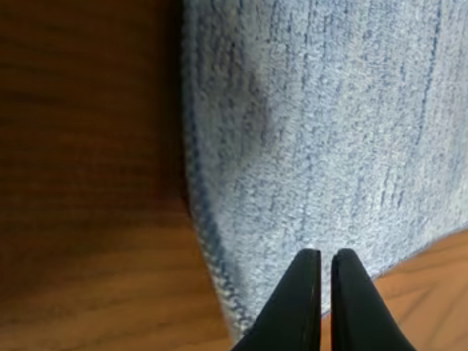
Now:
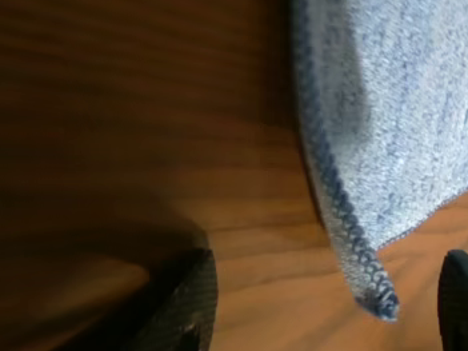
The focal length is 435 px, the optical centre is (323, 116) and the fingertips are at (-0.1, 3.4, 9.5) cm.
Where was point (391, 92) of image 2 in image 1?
[295, 182]
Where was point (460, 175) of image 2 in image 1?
[381, 255]
